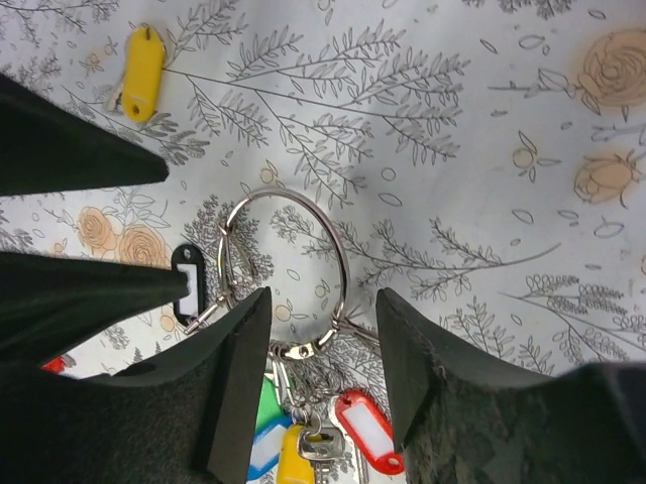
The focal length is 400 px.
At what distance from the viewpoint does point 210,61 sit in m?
0.201

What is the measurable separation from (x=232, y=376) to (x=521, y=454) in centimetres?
6.1

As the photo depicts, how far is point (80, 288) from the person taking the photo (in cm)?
11.4

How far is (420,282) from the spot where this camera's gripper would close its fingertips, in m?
0.054

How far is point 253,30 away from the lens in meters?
0.190

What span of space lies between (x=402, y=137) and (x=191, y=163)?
0.115 metres

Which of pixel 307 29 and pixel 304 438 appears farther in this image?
pixel 304 438

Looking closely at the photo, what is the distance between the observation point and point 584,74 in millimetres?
146

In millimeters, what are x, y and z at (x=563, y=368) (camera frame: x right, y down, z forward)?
(100, 52, 166)

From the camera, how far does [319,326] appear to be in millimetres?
204

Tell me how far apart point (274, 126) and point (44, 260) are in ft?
0.390

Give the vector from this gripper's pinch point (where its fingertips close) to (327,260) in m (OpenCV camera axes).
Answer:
(0.001, -0.012, 0.047)

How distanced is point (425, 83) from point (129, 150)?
123 mm

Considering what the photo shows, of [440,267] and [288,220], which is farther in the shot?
[288,220]

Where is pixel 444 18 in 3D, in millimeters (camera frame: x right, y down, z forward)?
(48, -93, 160)

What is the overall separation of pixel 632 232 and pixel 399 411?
11.7 centimetres

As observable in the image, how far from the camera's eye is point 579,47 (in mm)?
146

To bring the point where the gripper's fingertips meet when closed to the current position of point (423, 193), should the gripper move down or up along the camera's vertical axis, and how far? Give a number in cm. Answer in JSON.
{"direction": "up", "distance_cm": 4.2}

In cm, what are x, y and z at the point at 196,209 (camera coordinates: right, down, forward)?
(-7.2, -2.1, 21.9)

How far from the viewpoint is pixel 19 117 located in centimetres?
12.5

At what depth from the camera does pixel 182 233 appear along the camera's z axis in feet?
0.740

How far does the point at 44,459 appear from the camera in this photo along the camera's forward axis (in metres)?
0.036

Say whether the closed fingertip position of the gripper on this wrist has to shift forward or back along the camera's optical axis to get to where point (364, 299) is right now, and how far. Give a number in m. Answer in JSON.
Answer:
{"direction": "forward", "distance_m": 0.043}

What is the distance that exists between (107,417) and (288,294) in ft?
0.531

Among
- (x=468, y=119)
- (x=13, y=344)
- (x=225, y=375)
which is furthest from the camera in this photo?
(x=468, y=119)

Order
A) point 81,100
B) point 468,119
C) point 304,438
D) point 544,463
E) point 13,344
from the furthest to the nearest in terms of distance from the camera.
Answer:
point 81,100 > point 304,438 > point 468,119 > point 13,344 > point 544,463
